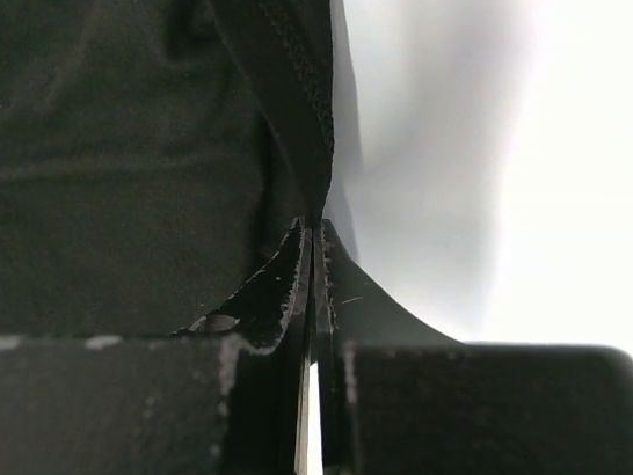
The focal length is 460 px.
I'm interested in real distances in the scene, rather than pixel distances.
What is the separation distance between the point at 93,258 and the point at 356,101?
0.144m

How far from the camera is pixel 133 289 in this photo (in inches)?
8.14

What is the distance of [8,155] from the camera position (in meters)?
0.209

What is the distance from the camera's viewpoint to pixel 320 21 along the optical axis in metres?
0.148

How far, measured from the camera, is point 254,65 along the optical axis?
148mm

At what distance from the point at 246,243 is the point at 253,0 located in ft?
0.284

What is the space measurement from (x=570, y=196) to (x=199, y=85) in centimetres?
13.1

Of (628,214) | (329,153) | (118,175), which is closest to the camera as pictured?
(628,214)

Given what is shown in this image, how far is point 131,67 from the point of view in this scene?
6.84 inches

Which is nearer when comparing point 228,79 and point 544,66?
point 544,66

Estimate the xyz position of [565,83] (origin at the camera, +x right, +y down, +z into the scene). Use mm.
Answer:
(69, -43, 125)

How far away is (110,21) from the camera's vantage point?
16.9cm

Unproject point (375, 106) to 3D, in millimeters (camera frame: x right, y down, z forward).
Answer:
(19, -43, 147)

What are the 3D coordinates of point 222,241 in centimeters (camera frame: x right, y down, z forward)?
(-3.8, 0.2, 18.2)

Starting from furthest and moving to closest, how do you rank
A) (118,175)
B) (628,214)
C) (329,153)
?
(118,175), (329,153), (628,214)

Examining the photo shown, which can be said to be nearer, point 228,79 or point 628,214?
point 628,214

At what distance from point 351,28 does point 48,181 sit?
0.510 ft

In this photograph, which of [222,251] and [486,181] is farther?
[222,251]

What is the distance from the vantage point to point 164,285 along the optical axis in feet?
0.652

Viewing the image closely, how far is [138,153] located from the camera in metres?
0.184

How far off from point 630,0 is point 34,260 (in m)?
0.258

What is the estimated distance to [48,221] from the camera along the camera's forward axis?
216mm

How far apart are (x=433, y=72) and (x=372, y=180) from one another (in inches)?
1.51
